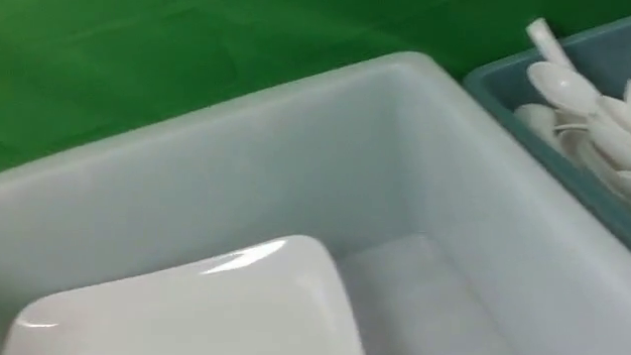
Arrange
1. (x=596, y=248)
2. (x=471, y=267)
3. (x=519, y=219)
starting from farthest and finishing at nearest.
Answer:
(x=471, y=267) > (x=519, y=219) > (x=596, y=248)

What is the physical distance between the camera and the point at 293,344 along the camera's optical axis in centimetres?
61.8

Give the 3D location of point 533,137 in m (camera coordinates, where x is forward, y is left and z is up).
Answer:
(0.668, -0.162, 0.030)

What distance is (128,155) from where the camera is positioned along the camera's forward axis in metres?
0.676

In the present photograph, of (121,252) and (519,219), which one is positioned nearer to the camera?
(519,219)

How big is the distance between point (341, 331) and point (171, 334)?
0.428 feet

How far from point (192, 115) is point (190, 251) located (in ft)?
0.344

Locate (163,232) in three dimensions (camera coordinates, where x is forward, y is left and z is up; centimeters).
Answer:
(70.2, 11.4, -4.2)

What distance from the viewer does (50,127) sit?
27.75 inches

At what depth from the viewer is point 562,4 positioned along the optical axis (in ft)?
2.539

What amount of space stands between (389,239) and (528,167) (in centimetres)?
22.8

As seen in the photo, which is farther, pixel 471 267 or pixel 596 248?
pixel 471 267

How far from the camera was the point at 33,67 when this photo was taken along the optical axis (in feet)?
2.238

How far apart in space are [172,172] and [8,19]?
0.497 ft

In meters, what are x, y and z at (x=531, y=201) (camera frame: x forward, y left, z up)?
(0.508, -0.123, -0.013)

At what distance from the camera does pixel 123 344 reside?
656 millimetres

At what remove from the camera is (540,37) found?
763 millimetres

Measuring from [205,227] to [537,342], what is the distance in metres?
0.277

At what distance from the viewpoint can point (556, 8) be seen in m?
0.774

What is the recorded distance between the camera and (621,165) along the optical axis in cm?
65.5

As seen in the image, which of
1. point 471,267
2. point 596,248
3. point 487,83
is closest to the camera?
point 596,248

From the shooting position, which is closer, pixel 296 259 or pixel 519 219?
pixel 519 219

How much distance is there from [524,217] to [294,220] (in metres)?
0.239
